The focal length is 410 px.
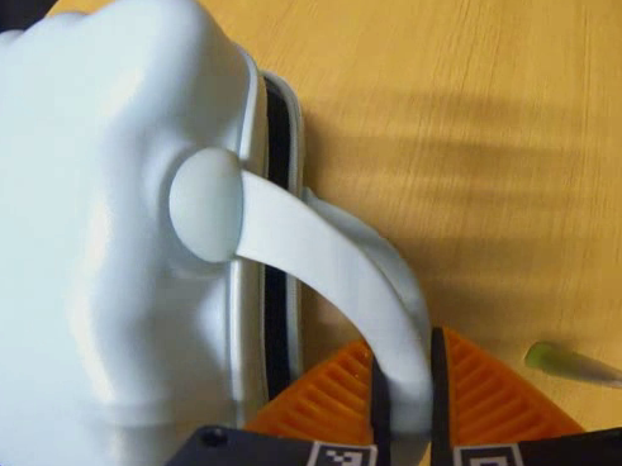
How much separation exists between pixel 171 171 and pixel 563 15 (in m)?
0.337

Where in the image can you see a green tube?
(592, 366)

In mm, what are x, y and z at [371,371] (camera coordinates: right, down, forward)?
(16, 47, 114)

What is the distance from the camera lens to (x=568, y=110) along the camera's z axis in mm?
234

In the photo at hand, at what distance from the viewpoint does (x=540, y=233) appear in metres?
0.227

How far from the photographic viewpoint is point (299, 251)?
0.111 metres

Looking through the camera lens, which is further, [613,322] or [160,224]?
[613,322]

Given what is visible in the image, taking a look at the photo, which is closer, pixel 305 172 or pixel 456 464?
pixel 456 464

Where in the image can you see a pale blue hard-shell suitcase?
(65,256)

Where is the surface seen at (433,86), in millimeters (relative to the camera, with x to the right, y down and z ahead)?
(82, -114, 252)

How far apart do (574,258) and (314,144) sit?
0.626 feet

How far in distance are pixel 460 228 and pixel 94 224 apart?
0.201 meters

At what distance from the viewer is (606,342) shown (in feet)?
0.683

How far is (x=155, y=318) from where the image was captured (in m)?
0.111

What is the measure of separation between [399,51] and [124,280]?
251mm

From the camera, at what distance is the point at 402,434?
4.19 inches

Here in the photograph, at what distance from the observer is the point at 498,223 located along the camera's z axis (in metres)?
0.232

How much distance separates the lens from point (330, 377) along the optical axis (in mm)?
113

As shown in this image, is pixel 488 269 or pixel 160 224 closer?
pixel 160 224

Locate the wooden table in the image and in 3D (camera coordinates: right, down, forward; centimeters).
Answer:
[571,129], at (18.1, -8.0, 23.2)
